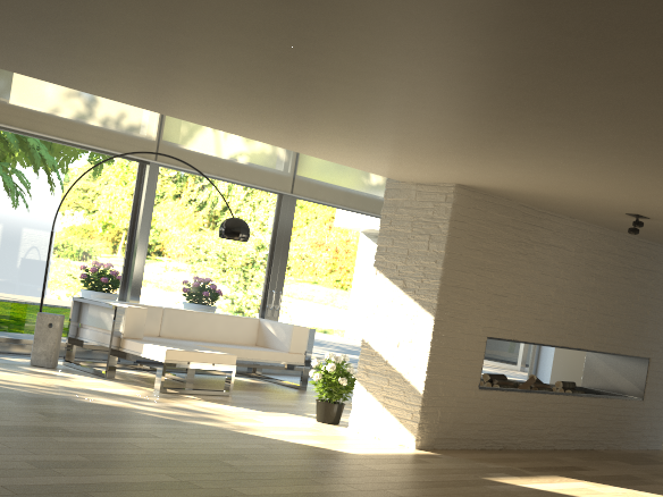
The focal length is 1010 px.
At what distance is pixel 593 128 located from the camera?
15.3 feet

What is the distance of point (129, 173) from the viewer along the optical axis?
10.3m

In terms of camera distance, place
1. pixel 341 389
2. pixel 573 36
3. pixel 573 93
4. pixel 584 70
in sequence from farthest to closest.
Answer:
pixel 341 389
pixel 573 93
pixel 584 70
pixel 573 36

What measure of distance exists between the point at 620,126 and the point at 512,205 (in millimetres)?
3317

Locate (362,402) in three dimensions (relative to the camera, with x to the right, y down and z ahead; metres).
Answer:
(0.24, 1.18, 7.67)

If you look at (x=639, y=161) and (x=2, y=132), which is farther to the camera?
(x=2, y=132)

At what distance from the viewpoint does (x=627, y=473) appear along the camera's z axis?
7.69 meters

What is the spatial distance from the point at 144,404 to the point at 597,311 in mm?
4005

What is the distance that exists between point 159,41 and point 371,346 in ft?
13.0

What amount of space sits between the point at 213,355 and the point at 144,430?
239 centimetres

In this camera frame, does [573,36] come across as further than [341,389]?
No

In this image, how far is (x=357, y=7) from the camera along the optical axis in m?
3.30

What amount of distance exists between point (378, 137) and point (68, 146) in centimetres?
487

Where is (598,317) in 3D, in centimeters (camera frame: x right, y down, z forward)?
(234, 60, 882)

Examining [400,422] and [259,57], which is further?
[400,422]

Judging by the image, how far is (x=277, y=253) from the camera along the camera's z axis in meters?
11.5

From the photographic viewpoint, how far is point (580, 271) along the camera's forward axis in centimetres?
855

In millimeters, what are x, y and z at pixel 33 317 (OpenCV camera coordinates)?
(-2867, 662, 9639)

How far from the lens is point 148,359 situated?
8.44m

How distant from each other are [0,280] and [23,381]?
1.99m

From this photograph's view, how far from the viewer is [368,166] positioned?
280 inches

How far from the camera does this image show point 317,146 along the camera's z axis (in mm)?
6565

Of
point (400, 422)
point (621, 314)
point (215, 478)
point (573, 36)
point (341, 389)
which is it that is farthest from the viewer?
point (621, 314)
